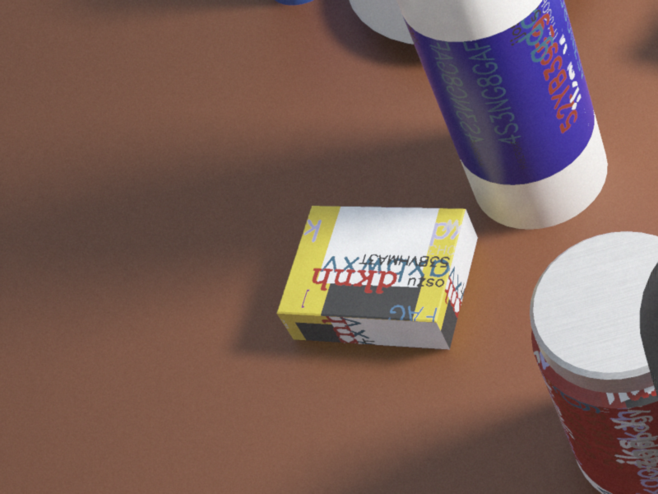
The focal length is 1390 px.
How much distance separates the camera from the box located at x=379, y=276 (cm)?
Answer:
73.7 centimetres
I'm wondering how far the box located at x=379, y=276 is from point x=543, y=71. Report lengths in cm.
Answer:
14.3 centimetres
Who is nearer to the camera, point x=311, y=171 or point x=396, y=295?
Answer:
point x=396, y=295
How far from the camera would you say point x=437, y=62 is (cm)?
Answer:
66.8 centimetres
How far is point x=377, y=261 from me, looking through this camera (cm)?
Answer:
74.4 centimetres
